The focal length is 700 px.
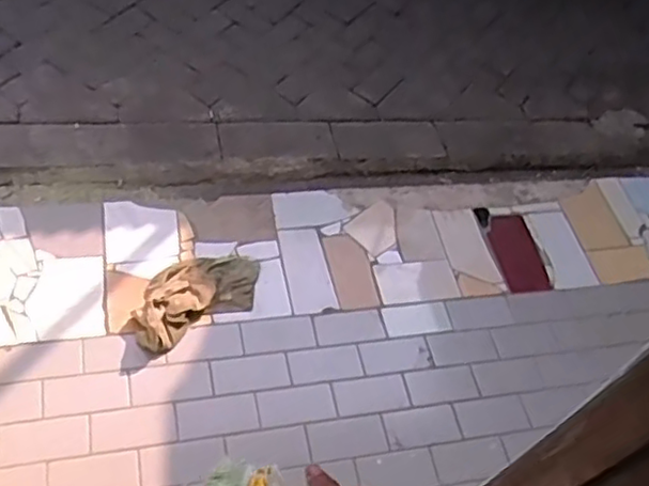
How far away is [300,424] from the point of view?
1.726 meters

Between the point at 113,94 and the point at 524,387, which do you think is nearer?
the point at 524,387

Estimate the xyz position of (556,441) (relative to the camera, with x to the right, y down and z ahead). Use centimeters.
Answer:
(20.2, 17.3, 60.8)

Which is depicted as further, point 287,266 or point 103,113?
point 103,113

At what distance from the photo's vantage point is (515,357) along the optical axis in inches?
76.72

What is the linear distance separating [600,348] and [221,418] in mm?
1076

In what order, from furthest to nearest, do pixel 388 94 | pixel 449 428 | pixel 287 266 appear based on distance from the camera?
pixel 388 94, pixel 287 266, pixel 449 428

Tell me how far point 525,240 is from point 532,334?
328 mm

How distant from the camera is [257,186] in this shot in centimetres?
227.9

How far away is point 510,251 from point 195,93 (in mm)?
1165

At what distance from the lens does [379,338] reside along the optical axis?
6.326 feet

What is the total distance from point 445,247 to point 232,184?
70.3cm

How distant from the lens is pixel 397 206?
2199 mm

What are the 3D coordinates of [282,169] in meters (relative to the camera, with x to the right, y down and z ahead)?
(-0.138, -0.245, 2.314)

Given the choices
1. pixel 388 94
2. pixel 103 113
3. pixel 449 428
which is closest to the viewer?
pixel 449 428

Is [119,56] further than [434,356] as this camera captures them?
Yes

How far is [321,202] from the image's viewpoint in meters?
2.138

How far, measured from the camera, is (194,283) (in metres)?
1.854

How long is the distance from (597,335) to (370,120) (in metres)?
1.023

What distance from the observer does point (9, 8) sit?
240.4 cm

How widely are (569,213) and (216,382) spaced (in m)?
1.285

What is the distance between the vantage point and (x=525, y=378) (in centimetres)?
190.3

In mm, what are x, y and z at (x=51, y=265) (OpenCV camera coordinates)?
(-725, 60, 1850)
